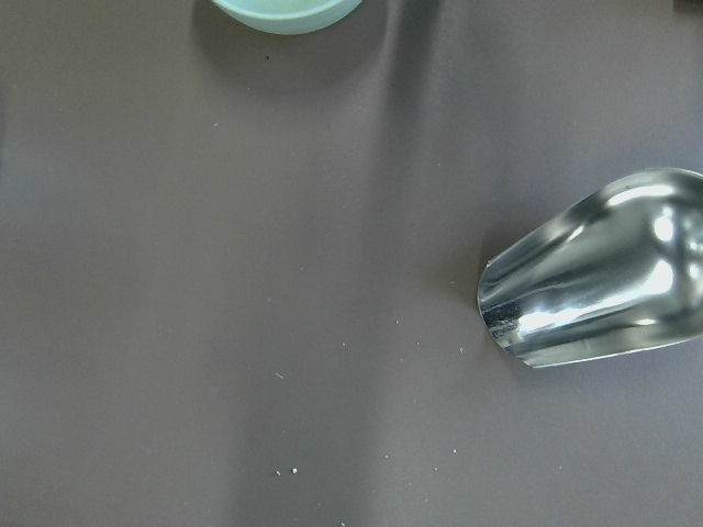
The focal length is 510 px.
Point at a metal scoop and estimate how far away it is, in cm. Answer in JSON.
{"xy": [600, 286], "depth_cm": 28.7}
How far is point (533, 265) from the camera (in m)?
0.30
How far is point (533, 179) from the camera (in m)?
0.33
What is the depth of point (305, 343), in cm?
33.1
